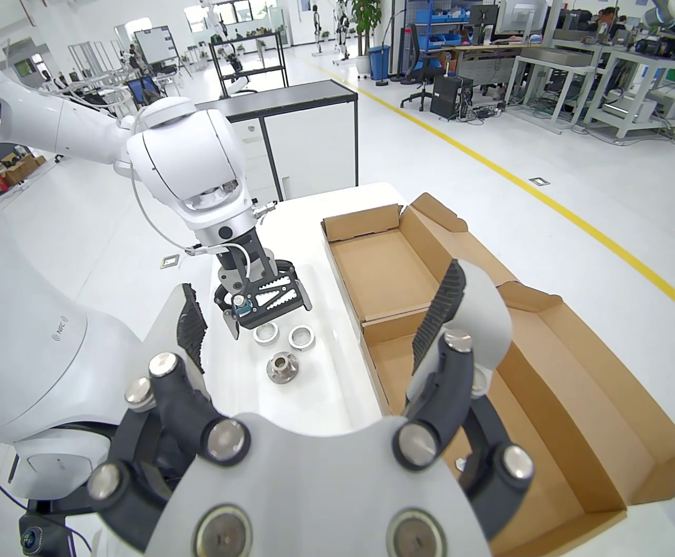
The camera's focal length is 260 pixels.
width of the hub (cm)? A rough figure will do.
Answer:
~5 cm
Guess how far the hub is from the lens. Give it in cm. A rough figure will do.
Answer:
~43 cm
